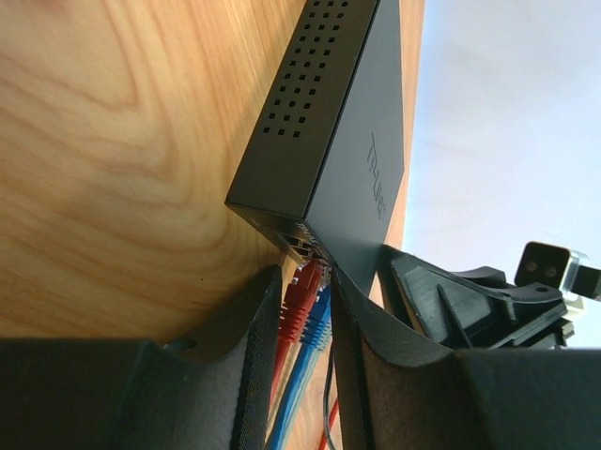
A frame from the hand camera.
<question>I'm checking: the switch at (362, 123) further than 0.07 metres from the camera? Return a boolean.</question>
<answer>True</answer>
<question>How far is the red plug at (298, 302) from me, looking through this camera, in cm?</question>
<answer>14.7 centimetres.</answer>
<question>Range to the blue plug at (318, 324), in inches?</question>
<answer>7.2 inches.</answer>
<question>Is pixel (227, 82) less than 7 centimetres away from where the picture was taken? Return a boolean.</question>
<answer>False</answer>
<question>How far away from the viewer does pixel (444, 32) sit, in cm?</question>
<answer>35.9 centimetres.</answer>
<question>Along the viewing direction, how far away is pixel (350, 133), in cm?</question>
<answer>12.1 centimetres.</answer>
